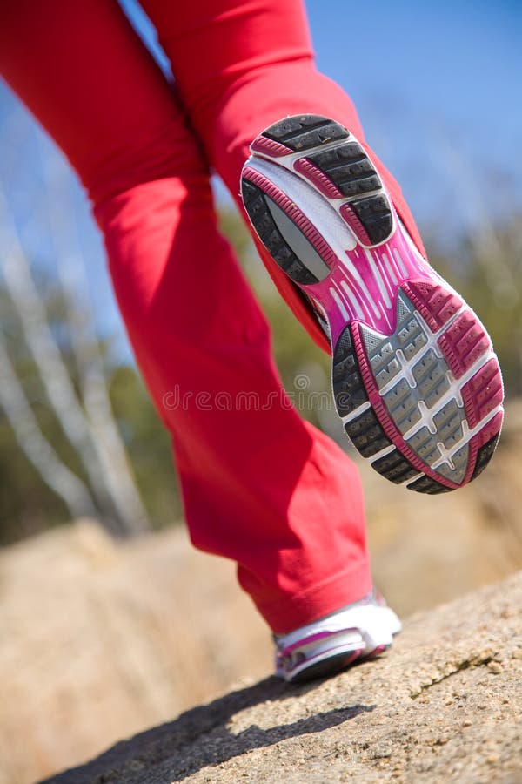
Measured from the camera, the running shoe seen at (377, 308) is 796 millimetres away.
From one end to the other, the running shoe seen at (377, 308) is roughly 255 millimetres.
